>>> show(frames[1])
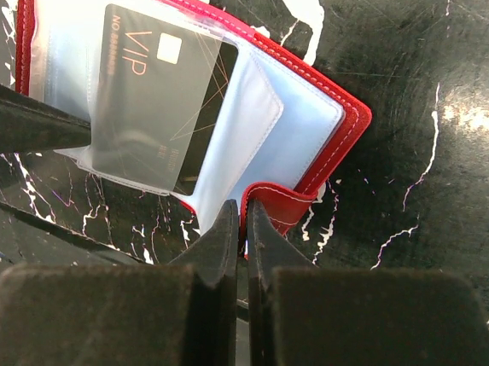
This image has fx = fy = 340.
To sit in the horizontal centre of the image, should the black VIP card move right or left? right
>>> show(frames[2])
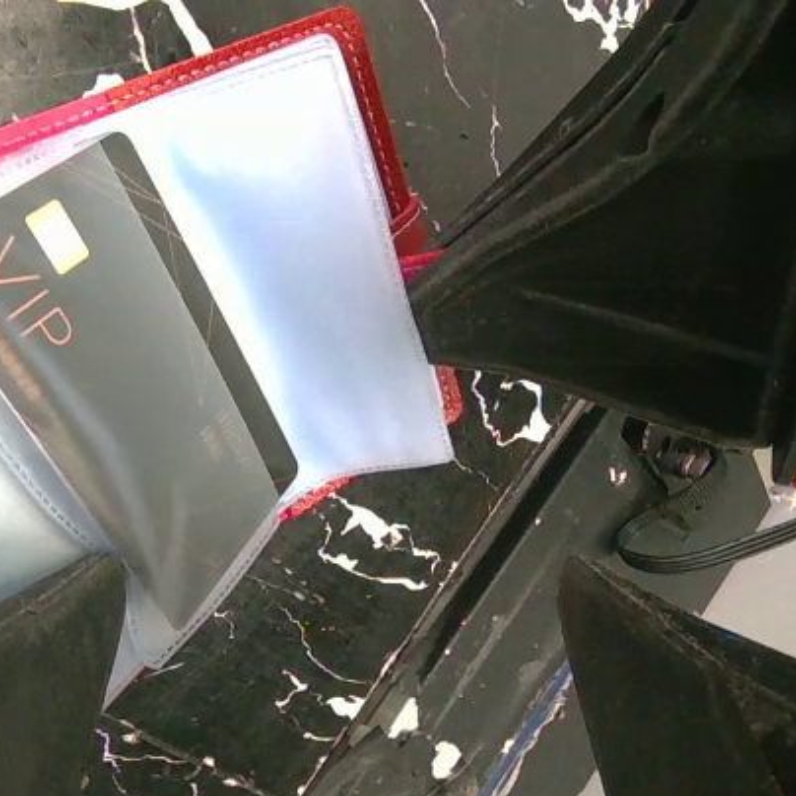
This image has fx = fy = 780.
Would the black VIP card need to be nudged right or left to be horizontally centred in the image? right
